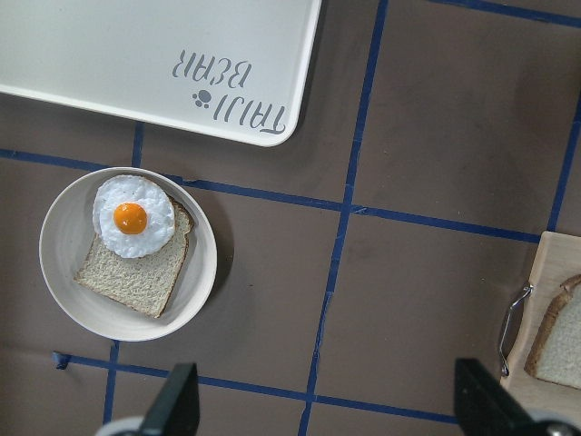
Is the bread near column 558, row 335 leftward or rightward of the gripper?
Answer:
Right.
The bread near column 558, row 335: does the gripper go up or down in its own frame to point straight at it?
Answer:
Down.
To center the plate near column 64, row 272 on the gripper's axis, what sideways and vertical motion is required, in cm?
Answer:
Left 27.4 centimetres and down 4.1 centimetres.
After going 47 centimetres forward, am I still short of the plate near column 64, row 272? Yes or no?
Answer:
No.
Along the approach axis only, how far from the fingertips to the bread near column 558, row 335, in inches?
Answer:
12.0 inches.
